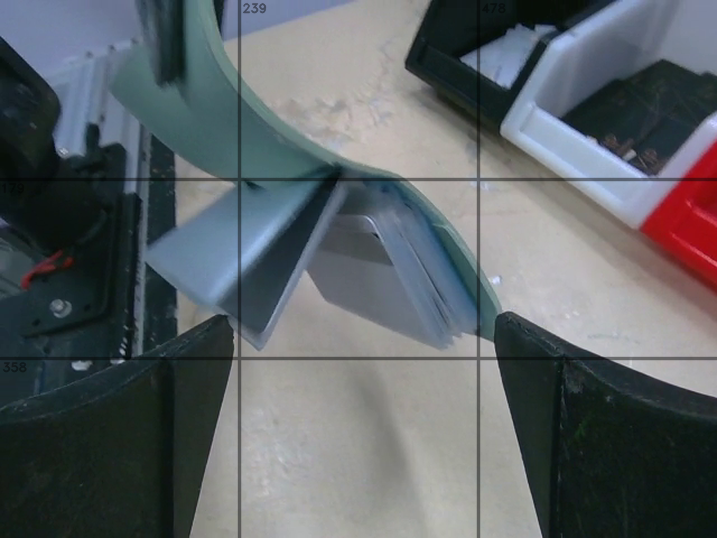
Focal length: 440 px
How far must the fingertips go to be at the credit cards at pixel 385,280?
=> Approx. 0.016 m.
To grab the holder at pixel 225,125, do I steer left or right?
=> Left.
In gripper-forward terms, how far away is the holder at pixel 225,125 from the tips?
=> Approx. 0.022 m.
